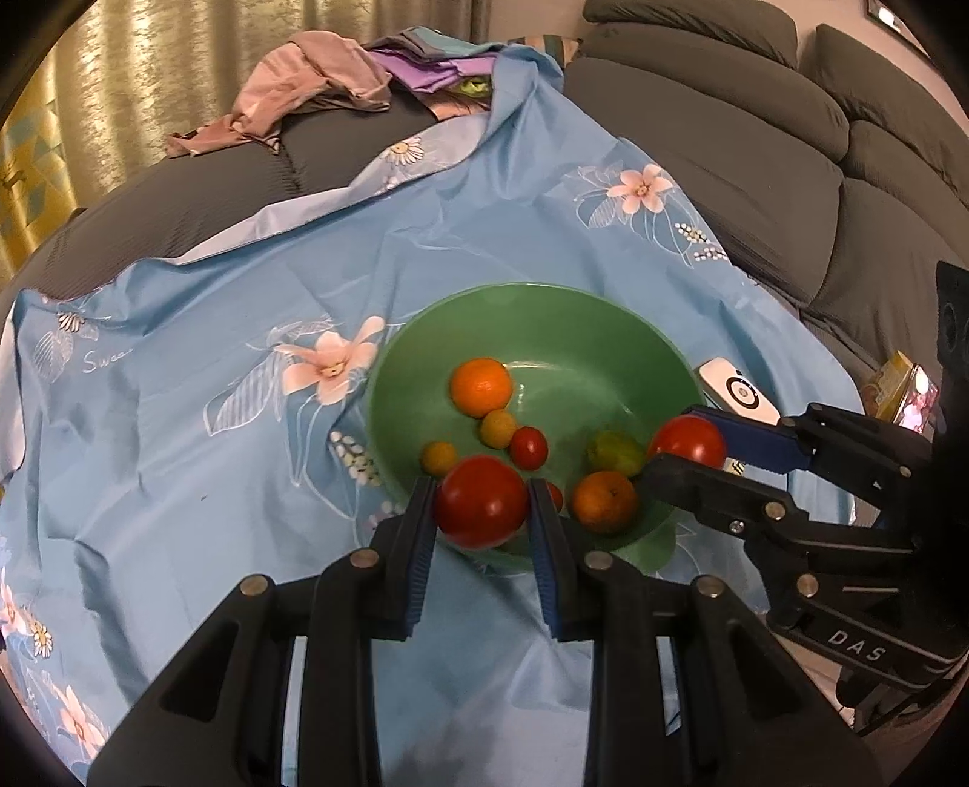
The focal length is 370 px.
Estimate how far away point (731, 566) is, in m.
0.20
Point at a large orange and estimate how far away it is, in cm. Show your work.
Position in the image: (479, 384)
Endpoints: (451, 399), (508, 374)
Size in the image = sqrt((508 - 451)**2 + (399 - 374)**2) = 62 px
Actual size ~ 4.5 cm
Distance = focal length * actual size / size in the image = 370 * 4.5 / 62 = 26.9 cm
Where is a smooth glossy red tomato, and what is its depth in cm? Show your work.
Position in the image: (530, 447)
Endpoints: (511, 440), (547, 457)
Size in the image = sqrt((547 - 511)**2 + (457 - 440)**2) = 40 px
Actual size ~ 2.7 cm
Distance = focal length * actual size / size in the image = 370 * 2.7 / 40 = 25.0 cm
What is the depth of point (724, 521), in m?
0.09
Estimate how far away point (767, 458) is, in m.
0.12
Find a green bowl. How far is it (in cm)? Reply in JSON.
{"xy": [590, 367], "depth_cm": 29.6}
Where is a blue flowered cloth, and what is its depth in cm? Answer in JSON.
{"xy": [183, 430], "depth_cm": 23.4}
